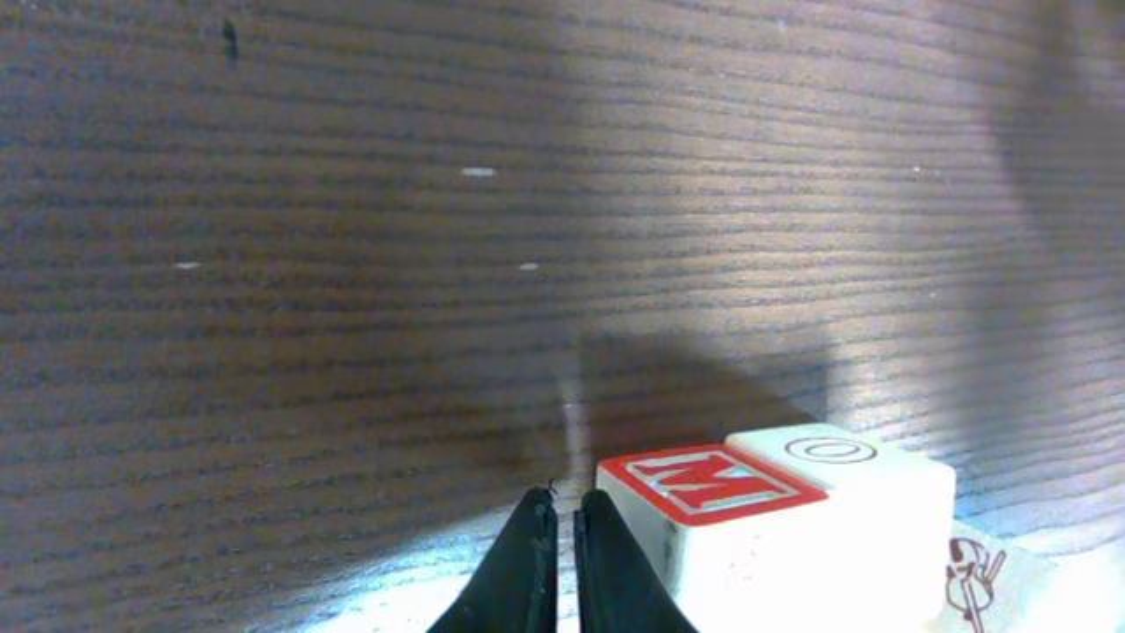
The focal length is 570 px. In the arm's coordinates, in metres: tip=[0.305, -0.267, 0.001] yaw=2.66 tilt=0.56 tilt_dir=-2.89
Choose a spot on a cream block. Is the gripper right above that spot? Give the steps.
Cream block: pixel (774, 512)
Where the gripper would land: (536, 495)
Error right in the image: about 0.026 m
Error up in the image: about 0.006 m, ignoring height (the point only appears below the landing spot because of the viewpoint)
Image right, in the arm's axes = (cos(yaw), sin(yaw)) = (cos(2.66), sin(2.66)) = (-0.886, 0.463)
Image up, in the arm's axes = (-sin(yaw), cos(yaw)) = (-0.463, -0.886)
Move = error right * image right + error up * image up = 0.026 * (-0.886, 0.463) + 0.006 * (-0.463, -0.886) = (-0.026, 0.007) m
Target = tip + move = (0.305, -0.267) + (-0.026, 0.007) = (0.279, -0.260) m
Distance to move = sqrt((-0.026)^2 + 0.007^2) = 0.027 m
Lined up (within 0.02 m)? 0.027 >= 0.02, so no
